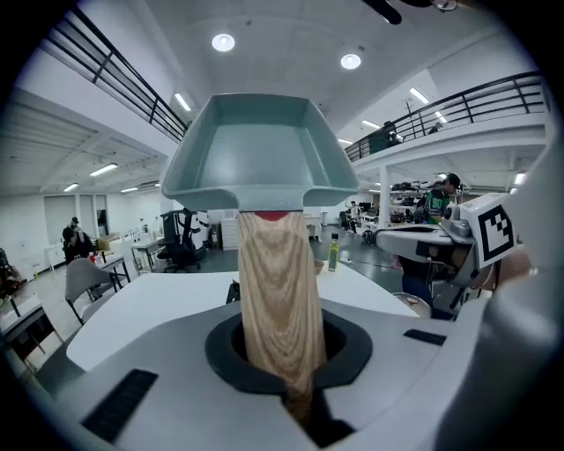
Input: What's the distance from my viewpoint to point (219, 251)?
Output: 3.07 m
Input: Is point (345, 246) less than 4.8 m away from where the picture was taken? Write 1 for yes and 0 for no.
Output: 1
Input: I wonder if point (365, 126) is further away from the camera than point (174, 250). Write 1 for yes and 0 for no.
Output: 1
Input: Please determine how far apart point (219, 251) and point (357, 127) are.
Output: 8.22 m
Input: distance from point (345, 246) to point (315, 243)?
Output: 0.80 m
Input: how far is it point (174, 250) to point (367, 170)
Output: 5.47 m
